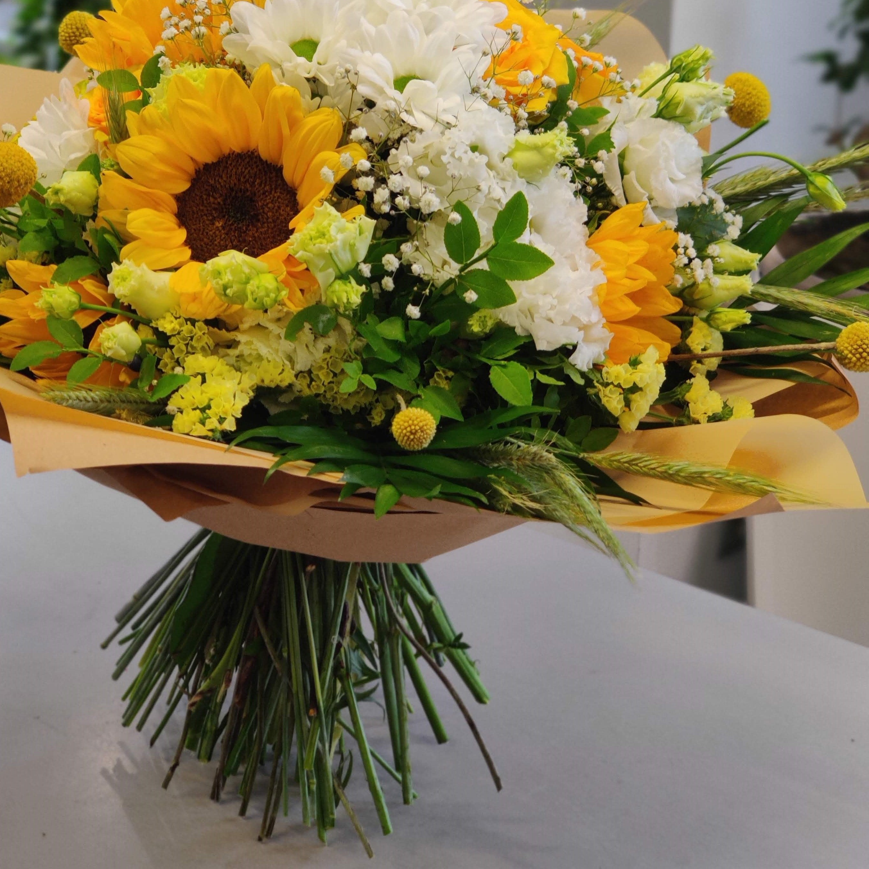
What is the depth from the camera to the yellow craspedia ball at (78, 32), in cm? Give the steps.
Edge pixels: (73, 10), (73, 55)
Real size across the line of sight ~ 3.1 cm
Size in the image = 55 - 10 = 45 px
Focal length ~ 1050 px
Depth = focal length * real size / size in the image = 1050 * 3.1 / 45 = 72.3 cm
